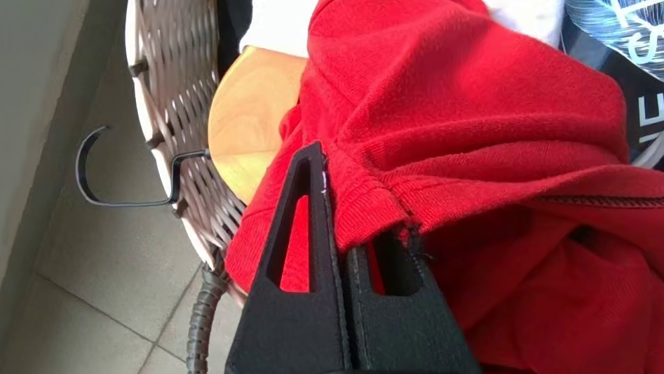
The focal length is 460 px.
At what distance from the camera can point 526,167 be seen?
0.399 ft

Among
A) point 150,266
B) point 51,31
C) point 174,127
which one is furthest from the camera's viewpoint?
point 150,266

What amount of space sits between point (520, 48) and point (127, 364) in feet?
2.744

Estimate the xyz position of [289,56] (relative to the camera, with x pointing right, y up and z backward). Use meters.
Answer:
(-0.019, 0.057, -0.194)

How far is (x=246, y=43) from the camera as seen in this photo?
20.2 centimetres

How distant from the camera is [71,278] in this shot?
0.709 m

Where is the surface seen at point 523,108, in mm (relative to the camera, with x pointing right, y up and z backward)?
(55, 23, -139)

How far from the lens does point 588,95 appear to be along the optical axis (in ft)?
0.469

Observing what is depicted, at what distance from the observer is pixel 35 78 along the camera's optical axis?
42.4cm

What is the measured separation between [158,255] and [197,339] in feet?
1.558

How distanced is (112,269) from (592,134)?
2.341 feet

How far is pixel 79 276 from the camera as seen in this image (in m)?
0.705

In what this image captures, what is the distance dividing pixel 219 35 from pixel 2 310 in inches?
26.69

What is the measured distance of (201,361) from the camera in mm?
237

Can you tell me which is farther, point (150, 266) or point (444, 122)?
point (150, 266)

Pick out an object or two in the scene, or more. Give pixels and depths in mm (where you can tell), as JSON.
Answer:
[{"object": "black hook", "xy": [81, 172]}, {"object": "light wooden hanger", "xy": [247, 114]}, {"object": "red garment", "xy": [457, 101], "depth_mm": 137}]

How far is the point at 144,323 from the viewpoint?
73.2 centimetres
